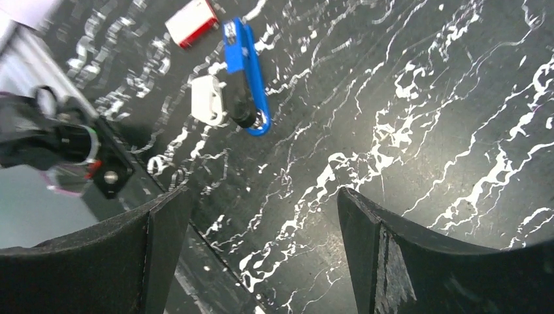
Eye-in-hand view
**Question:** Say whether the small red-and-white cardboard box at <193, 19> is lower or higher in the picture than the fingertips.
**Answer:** Higher

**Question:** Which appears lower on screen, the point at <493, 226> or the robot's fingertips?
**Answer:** The point at <493, 226>

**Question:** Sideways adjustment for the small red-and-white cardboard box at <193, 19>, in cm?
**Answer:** 10.9 cm to the left

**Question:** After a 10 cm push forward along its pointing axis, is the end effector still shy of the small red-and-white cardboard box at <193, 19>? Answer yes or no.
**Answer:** Yes

